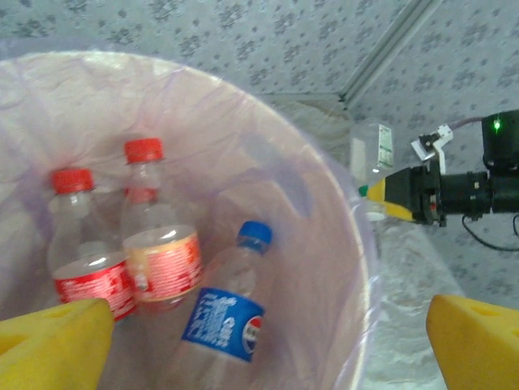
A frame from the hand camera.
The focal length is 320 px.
In the photo, is the red-labelled bottle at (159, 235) further right or further left than the bin at (242, 164)?
A. left
B. right
Answer:
A
quick one: does the red label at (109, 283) move right or left to get to the bin at (242, 164)?
A. right
B. left
Answer:
A
i'm wondering: would 30 centimeters forward take the fingertips past the red-labelled bottle?
A. No
B. Yes
Answer:
B
Would the fingertips end up beyond the red label if the gripper moved forward exactly 29 centimeters?
A. No
B. Yes
Answer:
B
